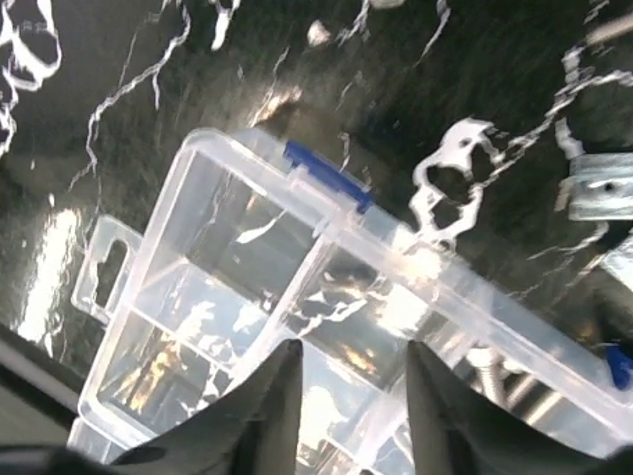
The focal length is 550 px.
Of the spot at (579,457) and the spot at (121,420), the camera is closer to the spot at (579,457).
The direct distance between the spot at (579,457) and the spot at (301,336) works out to 15.2cm.
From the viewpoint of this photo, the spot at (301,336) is 21.3cm away.
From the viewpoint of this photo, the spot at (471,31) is 15.8cm away.
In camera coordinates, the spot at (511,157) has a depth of 16.6cm.
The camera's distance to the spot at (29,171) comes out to 23.2cm.
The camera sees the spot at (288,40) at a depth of 17.7cm.
